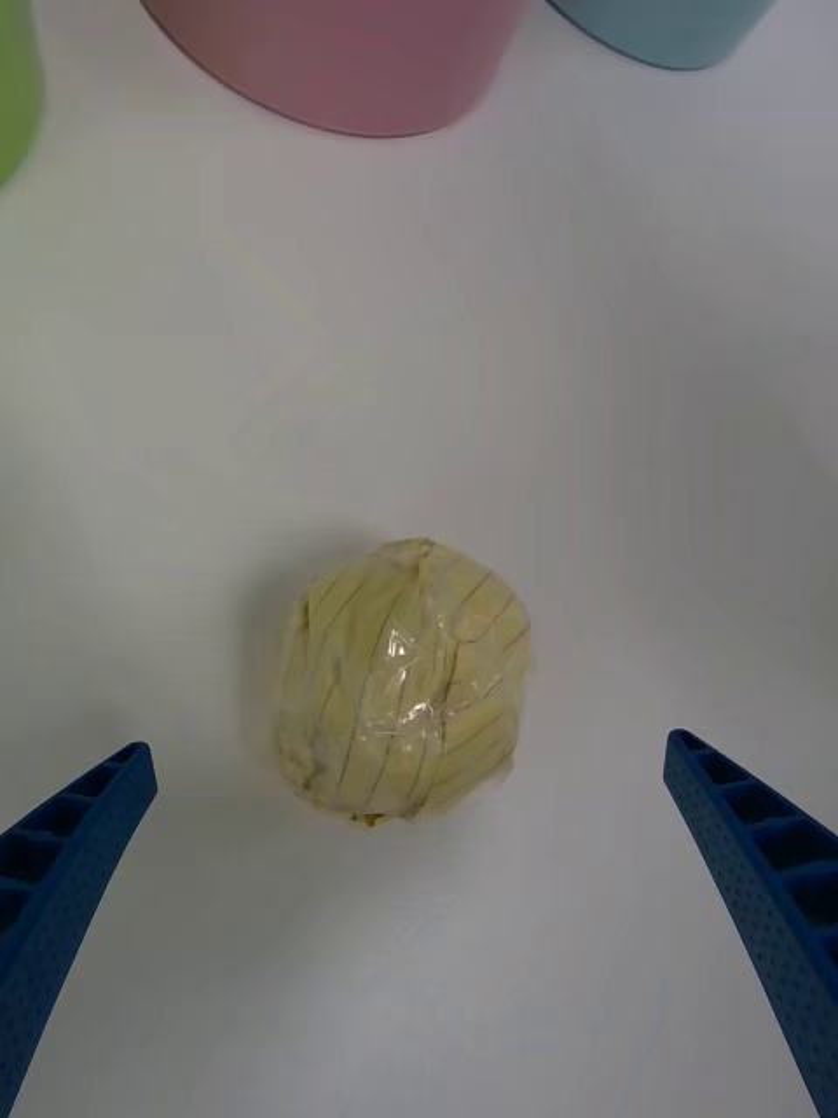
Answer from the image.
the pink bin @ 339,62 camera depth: 222mm
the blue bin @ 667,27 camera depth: 302mm
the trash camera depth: 142mm
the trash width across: 58mm
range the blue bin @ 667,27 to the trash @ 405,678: 327mm
